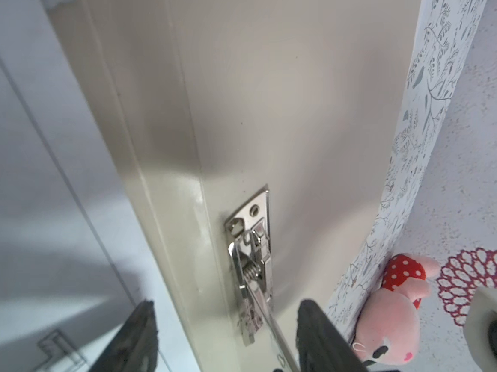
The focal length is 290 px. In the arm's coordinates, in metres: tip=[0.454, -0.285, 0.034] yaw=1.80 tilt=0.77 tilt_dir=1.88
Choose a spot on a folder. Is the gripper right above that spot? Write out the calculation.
Folder: at (288, 77)
Going straight down, the gripper lands at: (179, 271)
Gap right in the image ≈ 0.060 m
Gap up in the image ≈ 0.063 m
Image right, in the arm's axes = (cos(yaw), sin(yaw)) = (cos(1.80), sin(1.80)) = (-0.227, 0.974)
Image up, in the arm's axes = (-sin(yaw), cos(yaw)) = (-0.974, -0.227)
Move = gap right · image right + gap up · image up = 0.060 · (-0.227, 0.974) + 0.063 · (-0.974, -0.227) = (-0.075, 0.044) m
Target = tip + move = (0.454, -0.285) + (-0.075, 0.044) = (0.379, -0.241) m
Distance to move = √((-0.075)² + 0.044²) = 0.087 m
Lined up (within 0.02 m)? 0.087 ≥ 0.02, so no
